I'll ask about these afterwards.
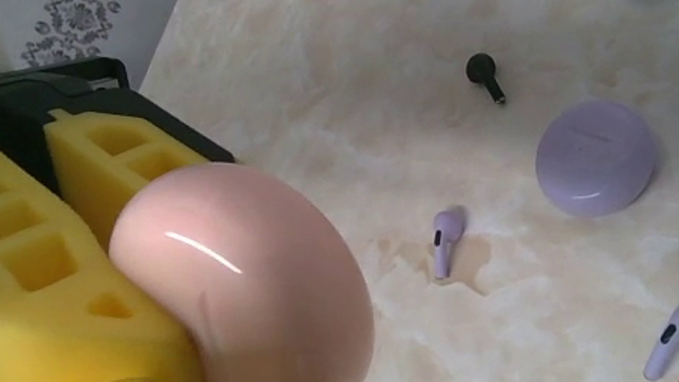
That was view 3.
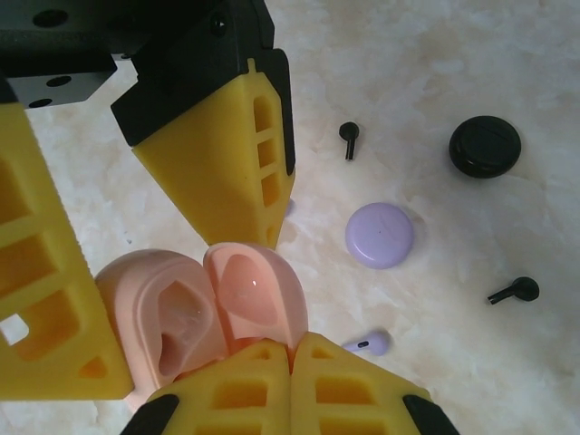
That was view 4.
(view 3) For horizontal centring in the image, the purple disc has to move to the left.
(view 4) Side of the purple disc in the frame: right.
